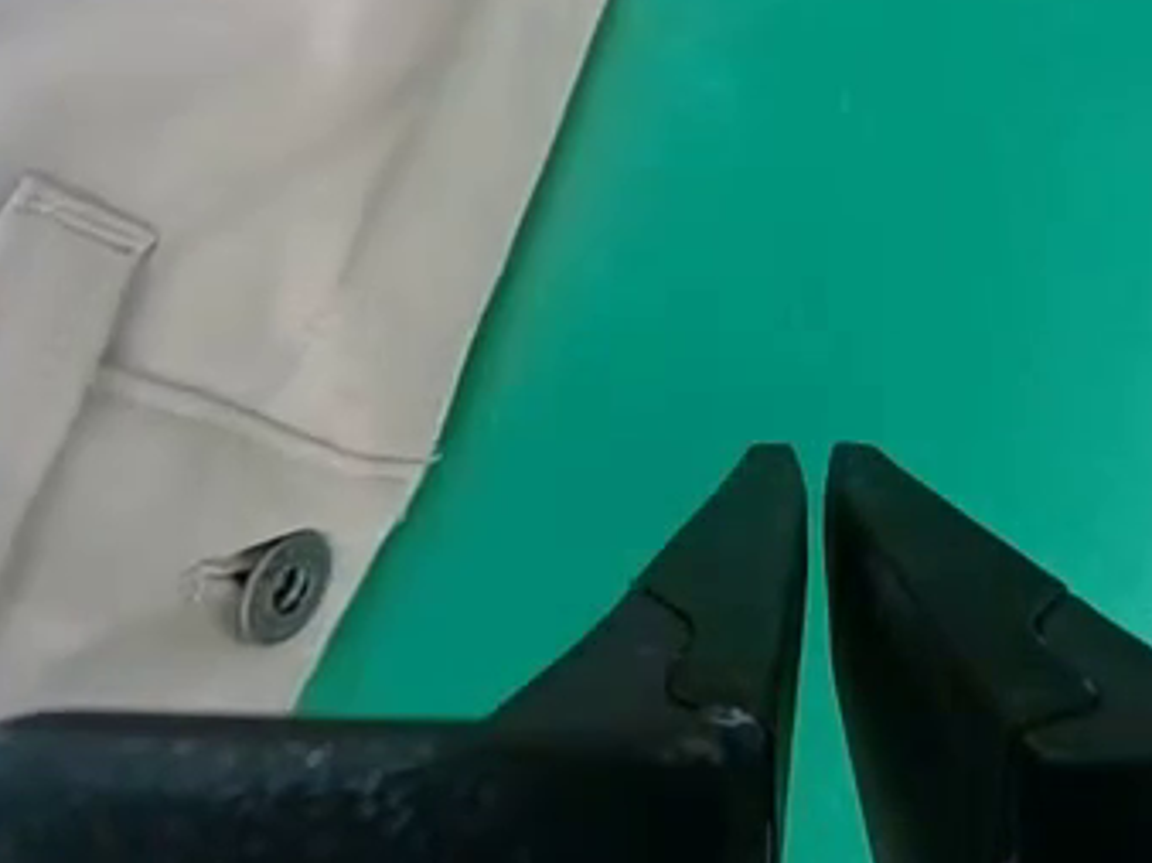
Query: Is the small metal button at column 291, row 564 narrow enough for gripper fingers that max out at 1.4 inches? Answer yes or no.
Result: Yes
Query: Which way sideways should the small metal button at column 291, row 564 move so that it sits halfway across the photo horizontally?
Result: right
